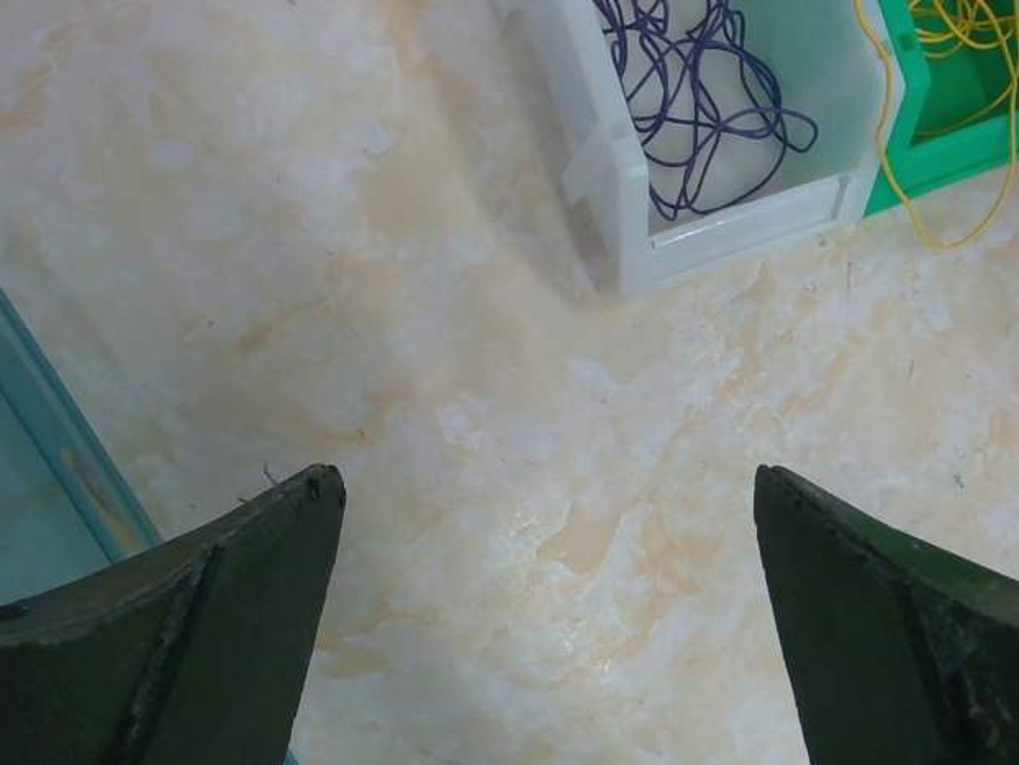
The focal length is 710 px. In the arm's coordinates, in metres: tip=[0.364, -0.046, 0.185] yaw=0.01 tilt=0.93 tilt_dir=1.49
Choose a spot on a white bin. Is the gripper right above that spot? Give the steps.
White bin: pixel (806, 40)
Going straight down, the gripper lands at: (497, 457)
Gap right in the image ≈ 0.126 m
Gap up in the image ≈ 0.177 m
Image right, in the arm's axes = (cos(yaw), sin(yaw)) = (cos(0.01), sin(0.01)) = (1.000, 0.010)
Image up, in the arm's axes = (-sin(yaw), cos(yaw)) = (-0.010, 1.000)
Move = gap right · image right + gap up · image up = 0.126 · (1.000, 0.010) + 0.177 · (-0.010, 1.000) = (0.124, 0.178) m
Target = tip + move = (0.364, -0.046) + (0.124, 0.178) = (0.488, 0.132) m
Distance to move = √(0.124² + 0.178²) = 0.217 m
Lined up (within 0.02 m)? 0.217 ≥ 0.02, so no
